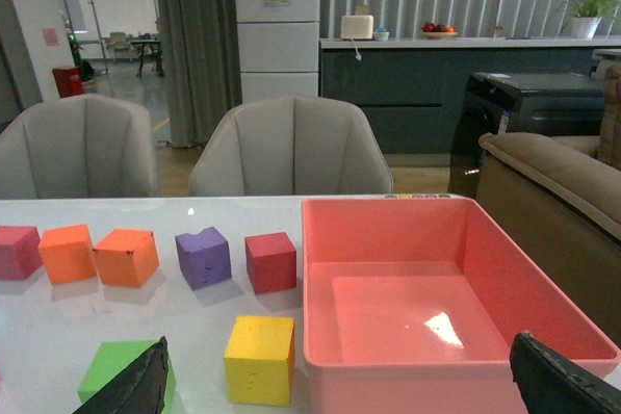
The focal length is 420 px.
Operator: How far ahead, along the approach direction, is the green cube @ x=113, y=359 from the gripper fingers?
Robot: 201 mm
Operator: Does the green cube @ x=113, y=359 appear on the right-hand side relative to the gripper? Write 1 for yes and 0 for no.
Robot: 0
